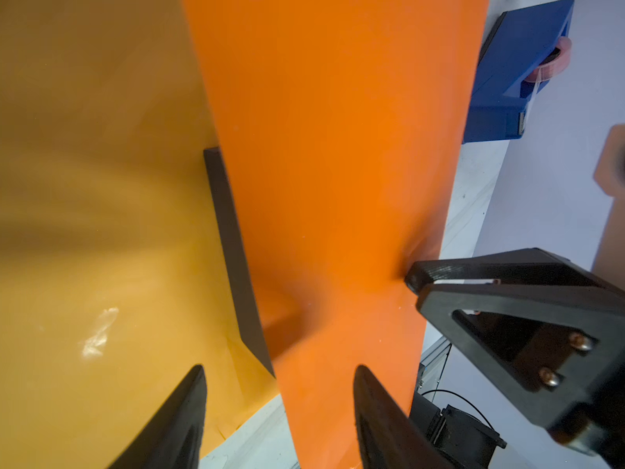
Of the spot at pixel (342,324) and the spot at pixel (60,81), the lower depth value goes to the spot at pixel (60,81).
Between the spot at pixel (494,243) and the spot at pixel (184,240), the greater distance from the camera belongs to the spot at pixel (494,243).
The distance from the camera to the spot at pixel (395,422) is 7 cm.
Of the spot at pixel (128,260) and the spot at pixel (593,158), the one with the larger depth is the spot at pixel (593,158).
